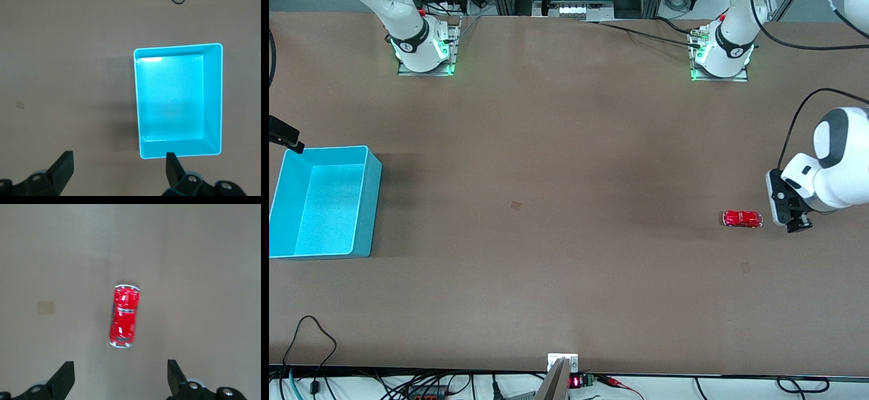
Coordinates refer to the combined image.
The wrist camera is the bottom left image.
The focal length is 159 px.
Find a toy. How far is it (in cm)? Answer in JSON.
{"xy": [124, 316], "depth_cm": 27.0}
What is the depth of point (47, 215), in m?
0.257
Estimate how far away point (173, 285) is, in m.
0.302
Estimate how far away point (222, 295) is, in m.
0.314
